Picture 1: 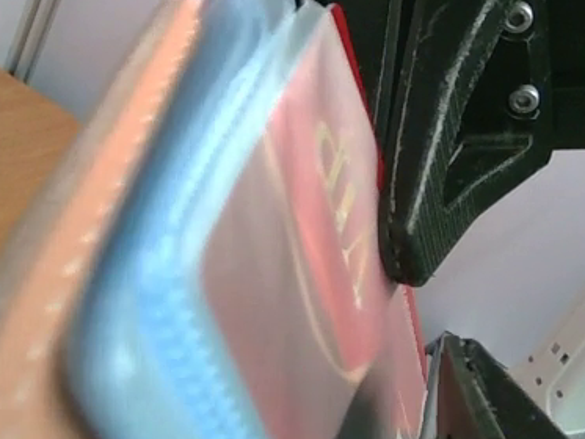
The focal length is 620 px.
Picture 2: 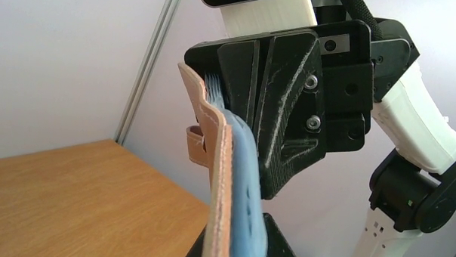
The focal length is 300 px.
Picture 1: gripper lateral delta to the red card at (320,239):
Left: 0.4 centimetres
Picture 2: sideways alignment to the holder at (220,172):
Left: 0.5 centimetres
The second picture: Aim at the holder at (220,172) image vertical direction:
Up
